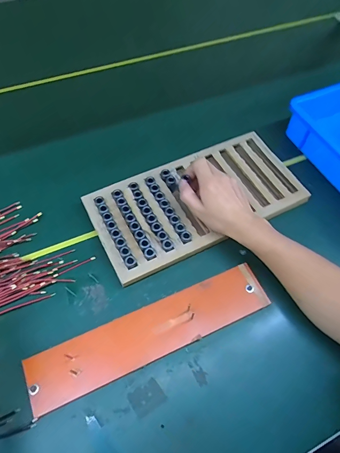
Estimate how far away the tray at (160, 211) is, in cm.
52.6
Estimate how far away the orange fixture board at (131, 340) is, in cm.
43.8
